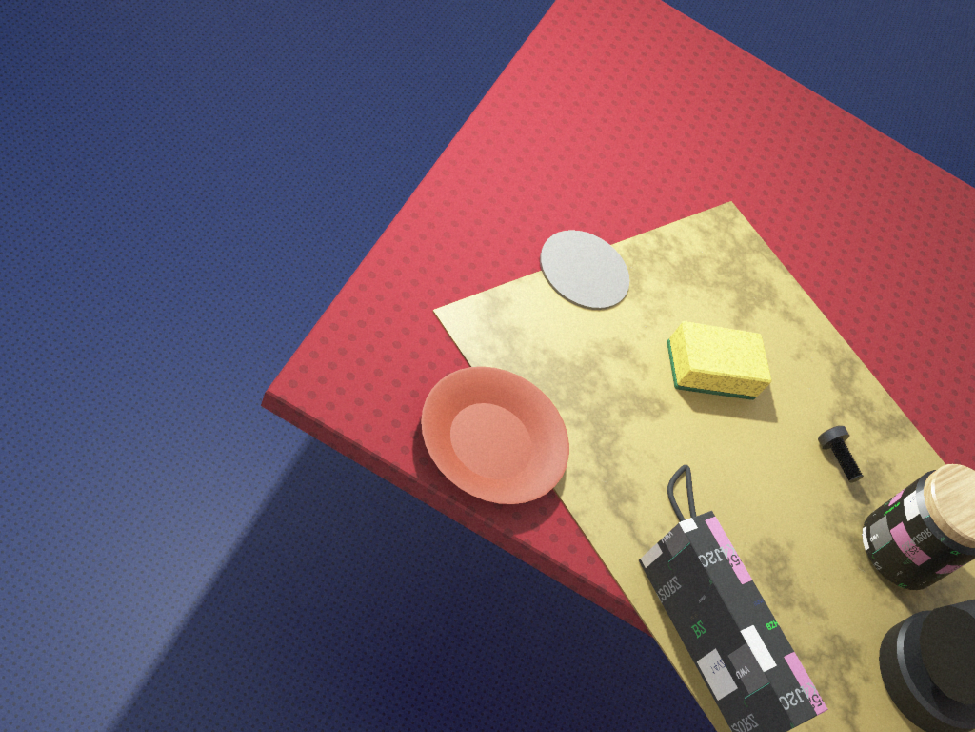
Question: The box located at x=729, y=629 and the sponge located at x=718, y=361: which is further from the camera?
Answer: The sponge

Question: The plate located at x=495, y=435 and the surface at x=624, y=280: which is further from the camera?
Answer: The surface at x=624, y=280

Question: The surface at x=762, y=533 and the surface at x=503, y=33: which is further from the camera?
Answer: The surface at x=503, y=33

